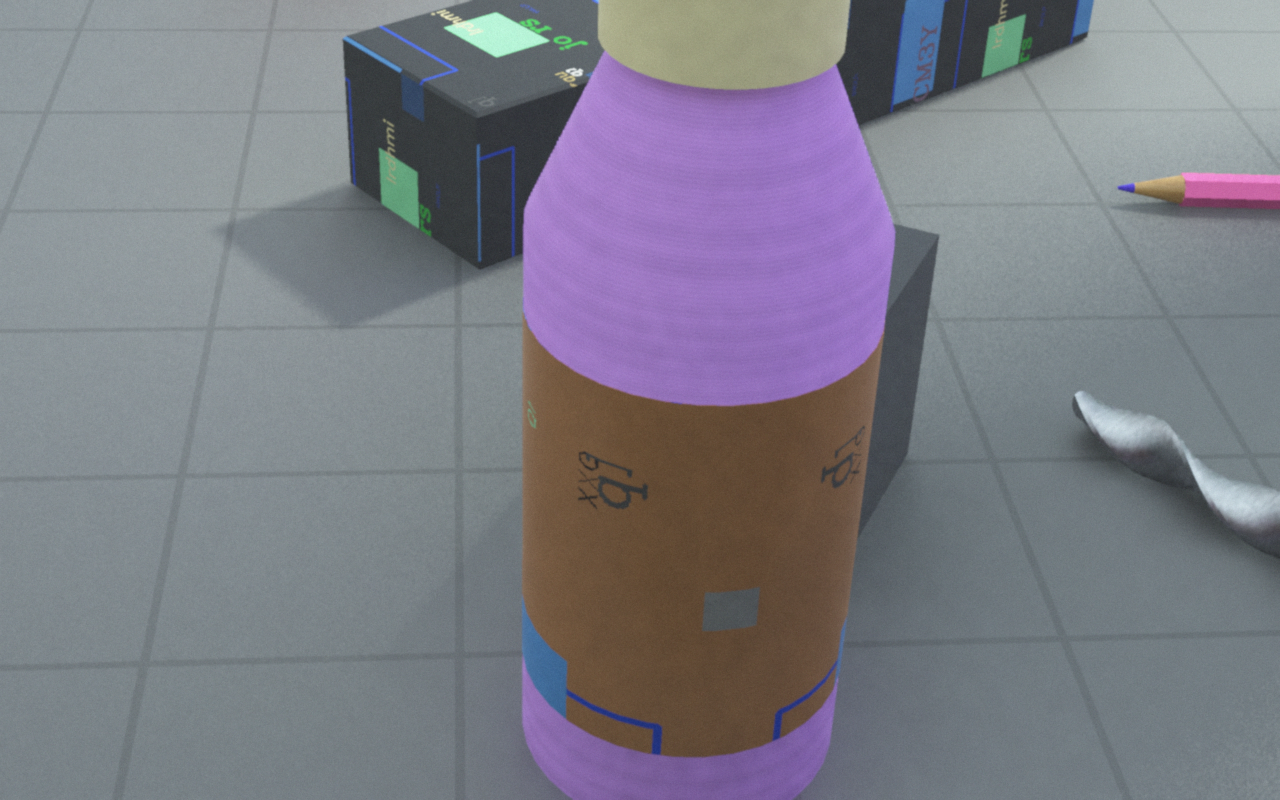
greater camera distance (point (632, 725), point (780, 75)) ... point (632, 725)
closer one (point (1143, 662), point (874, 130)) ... point (1143, 662)
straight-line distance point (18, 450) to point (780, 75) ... 18.6 centimetres
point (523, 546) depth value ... 26.7 centimetres
